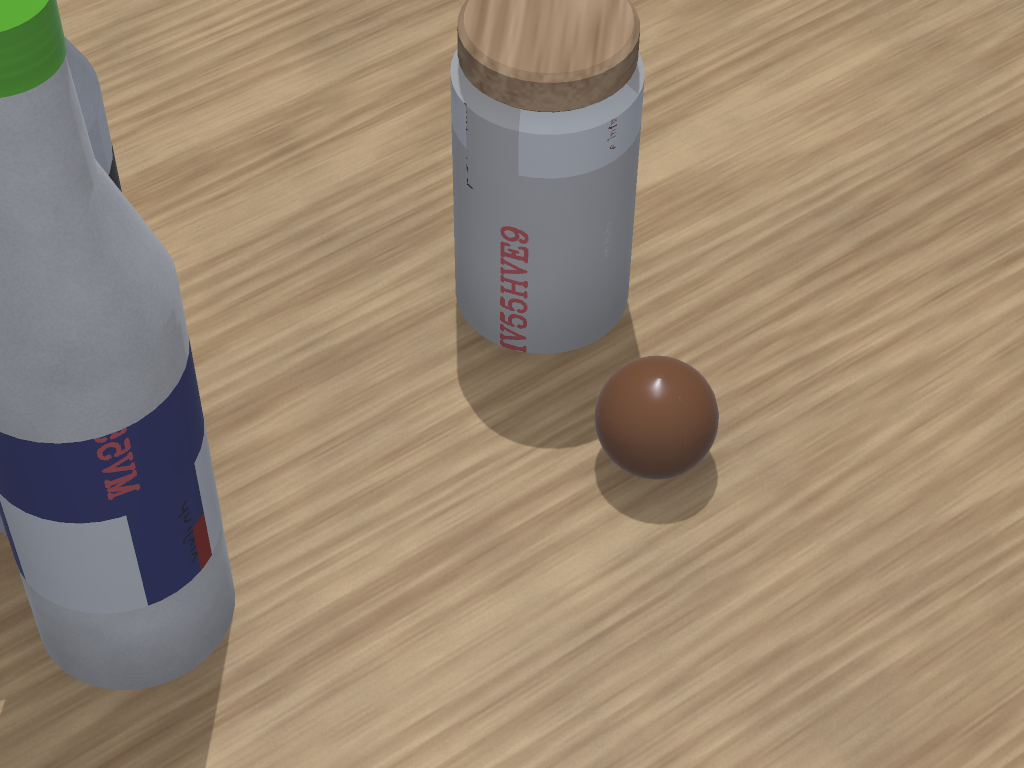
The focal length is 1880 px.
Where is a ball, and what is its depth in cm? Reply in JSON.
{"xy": [656, 417], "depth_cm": 58.2}
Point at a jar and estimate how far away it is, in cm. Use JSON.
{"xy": [545, 168], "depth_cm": 57.6}
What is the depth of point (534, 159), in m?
0.573
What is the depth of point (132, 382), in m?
0.465
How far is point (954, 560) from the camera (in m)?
0.590
